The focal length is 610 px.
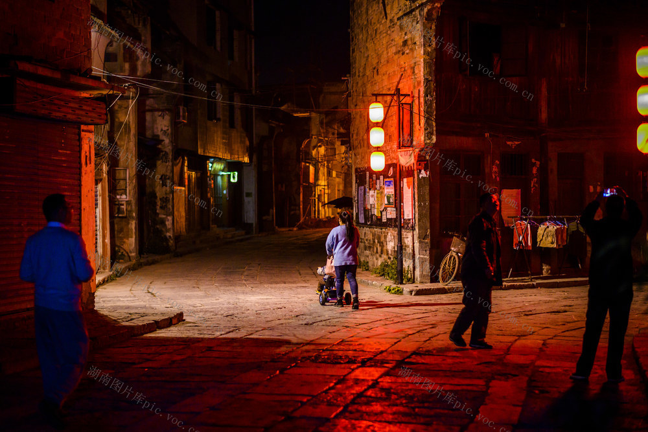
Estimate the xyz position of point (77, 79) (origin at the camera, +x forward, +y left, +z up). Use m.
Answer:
(9.75, 3.93, 2.18)

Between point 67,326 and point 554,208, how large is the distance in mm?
14307

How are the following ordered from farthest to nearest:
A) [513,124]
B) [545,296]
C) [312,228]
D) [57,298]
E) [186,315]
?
[312,228] > [513,124] > [545,296] > [186,315] > [57,298]

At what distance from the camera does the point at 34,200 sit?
377 inches

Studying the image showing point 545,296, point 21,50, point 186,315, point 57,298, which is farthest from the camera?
point 545,296

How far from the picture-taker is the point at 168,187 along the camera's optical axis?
23.5 metres

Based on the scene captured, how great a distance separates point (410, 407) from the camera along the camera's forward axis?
5.62m

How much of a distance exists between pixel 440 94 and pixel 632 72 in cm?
613

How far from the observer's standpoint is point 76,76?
32.0 ft

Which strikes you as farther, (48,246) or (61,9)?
(61,9)

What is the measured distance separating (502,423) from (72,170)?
825 centimetres

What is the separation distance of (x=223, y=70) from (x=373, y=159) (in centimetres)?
1617

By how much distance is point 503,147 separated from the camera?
636 inches

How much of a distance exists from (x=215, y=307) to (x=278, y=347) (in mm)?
3935

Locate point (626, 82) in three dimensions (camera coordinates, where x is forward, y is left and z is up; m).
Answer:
(17.14, -8.47, 3.74)

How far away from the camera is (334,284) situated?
1215cm

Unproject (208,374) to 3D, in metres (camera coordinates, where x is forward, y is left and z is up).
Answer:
(6.80, 1.28, -1.76)

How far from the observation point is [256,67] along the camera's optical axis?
3491 centimetres

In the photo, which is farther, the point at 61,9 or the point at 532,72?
the point at 532,72

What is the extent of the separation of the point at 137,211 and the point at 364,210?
7597 mm

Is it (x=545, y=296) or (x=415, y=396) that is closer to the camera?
(x=415, y=396)

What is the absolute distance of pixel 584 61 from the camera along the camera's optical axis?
55.5 feet

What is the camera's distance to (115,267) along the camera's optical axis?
1791 centimetres
